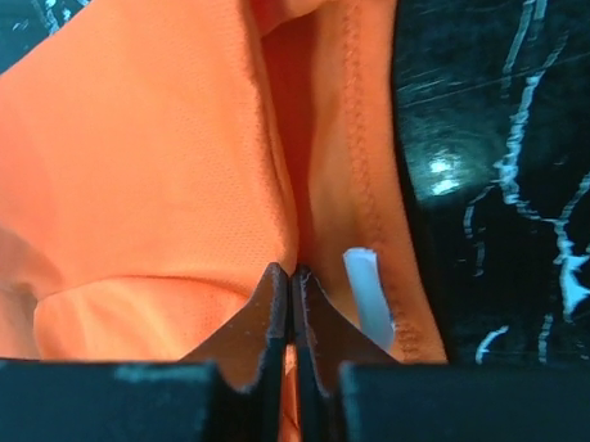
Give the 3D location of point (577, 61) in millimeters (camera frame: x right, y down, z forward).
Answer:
(54, -30, 94)

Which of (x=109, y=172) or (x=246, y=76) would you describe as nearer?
(x=246, y=76)

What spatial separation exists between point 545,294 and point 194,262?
108 mm

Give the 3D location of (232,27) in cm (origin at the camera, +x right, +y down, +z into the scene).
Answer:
(-1.5, -4.6, 11.8)

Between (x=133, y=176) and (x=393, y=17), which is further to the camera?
(x=133, y=176)

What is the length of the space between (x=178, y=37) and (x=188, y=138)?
30 mm

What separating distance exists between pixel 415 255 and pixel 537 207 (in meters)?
0.032

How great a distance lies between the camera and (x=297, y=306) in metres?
0.110

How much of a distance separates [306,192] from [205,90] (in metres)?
0.039

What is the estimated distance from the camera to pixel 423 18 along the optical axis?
10.9cm

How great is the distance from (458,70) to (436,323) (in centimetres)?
6.3

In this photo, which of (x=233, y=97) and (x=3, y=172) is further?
(x=3, y=172)

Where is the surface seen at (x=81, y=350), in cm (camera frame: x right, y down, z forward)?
(-10.2, 6.2, 24.1)

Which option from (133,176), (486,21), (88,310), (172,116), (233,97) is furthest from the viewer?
(88,310)

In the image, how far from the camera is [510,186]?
0.355 ft

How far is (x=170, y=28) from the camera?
0.447 ft

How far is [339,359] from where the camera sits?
0.081 meters

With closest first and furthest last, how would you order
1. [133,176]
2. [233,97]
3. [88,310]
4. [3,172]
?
[233,97], [133,176], [88,310], [3,172]

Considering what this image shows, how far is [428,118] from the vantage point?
0.115 m

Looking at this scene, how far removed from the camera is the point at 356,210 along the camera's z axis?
0.423 ft

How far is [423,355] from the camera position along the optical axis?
13.0cm

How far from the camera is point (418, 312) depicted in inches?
5.07

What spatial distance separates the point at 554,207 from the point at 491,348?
0.128 feet
